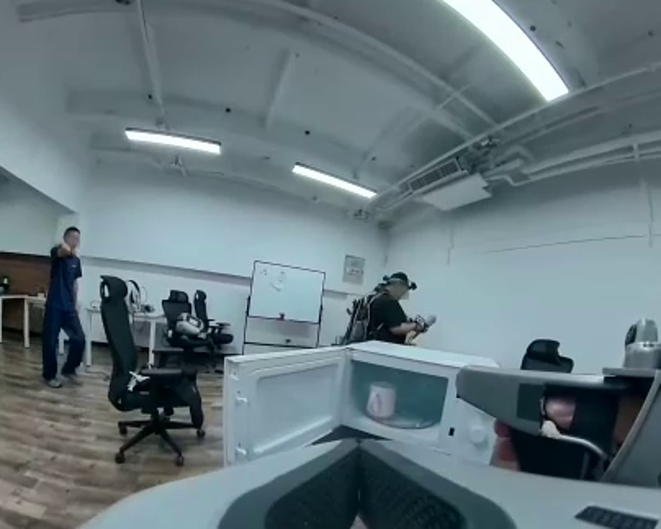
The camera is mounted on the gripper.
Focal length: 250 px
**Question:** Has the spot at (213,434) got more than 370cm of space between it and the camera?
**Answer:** no

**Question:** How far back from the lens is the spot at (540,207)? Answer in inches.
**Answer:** 98.8

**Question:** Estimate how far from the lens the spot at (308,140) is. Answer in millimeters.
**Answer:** 3683

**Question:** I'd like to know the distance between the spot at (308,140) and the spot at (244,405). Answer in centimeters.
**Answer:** 392.1

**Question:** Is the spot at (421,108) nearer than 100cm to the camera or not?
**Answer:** no

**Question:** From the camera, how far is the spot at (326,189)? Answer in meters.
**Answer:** 4.697

